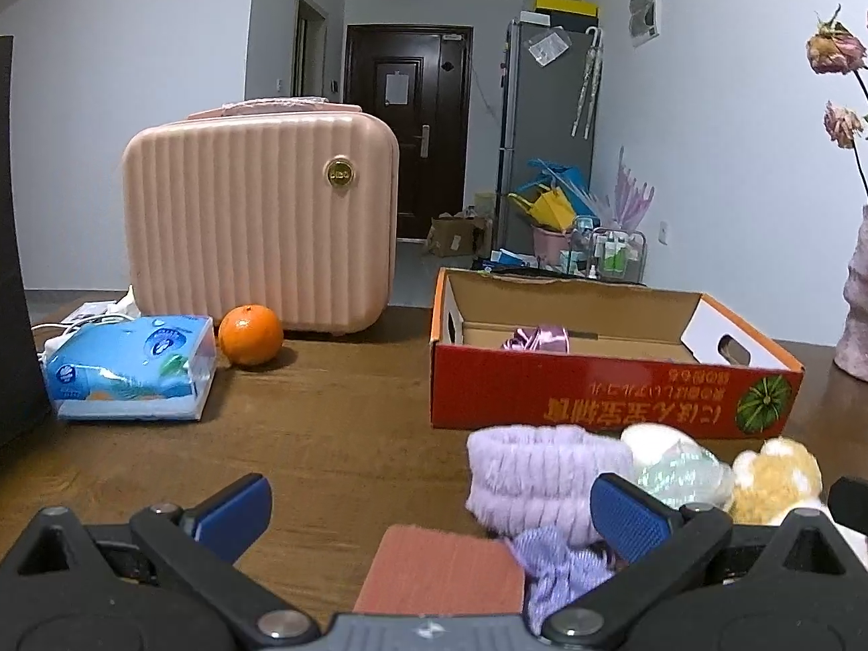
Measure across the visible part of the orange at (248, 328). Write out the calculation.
Physical size ≈ 5.9 cm
Endpoints: (245, 305), (254, 366)
Size in pixels = √((254 - 245)² + (366 - 305)²) = 62 px
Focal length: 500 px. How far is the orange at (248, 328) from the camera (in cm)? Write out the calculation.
Depth = focal length × physical size / size in pixels = 500 × 5.9 / 62 = 47.6 cm
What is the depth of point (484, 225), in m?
4.221
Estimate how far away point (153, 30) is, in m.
2.102
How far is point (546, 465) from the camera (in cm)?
24.5
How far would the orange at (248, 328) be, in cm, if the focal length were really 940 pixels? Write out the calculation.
Depth = focal length × physical size / size in pixels = 940 × 5.9 / 62 = 89.5 cm
